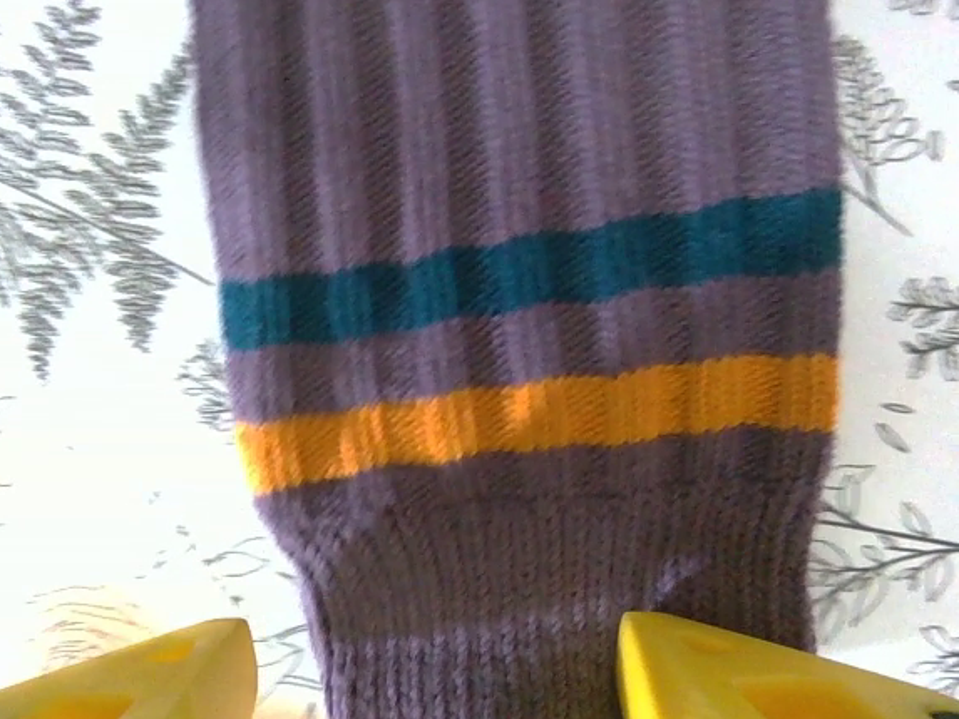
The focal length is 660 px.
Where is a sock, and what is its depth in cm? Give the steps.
Position in the image: (529, 229)
Endpoints: (233, 398), (835, 376)
Apparent span = sqrt((835 - 233)^2 + (398 - 376)^2) = 602 px
Physical span: about 8.7 cm
Distance = focal length * physical span / apparent span = 660 * 8.7 / 602 = 9.5 cm
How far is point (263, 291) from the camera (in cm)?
9.7
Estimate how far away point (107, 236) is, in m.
0.10
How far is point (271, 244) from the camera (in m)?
0.10
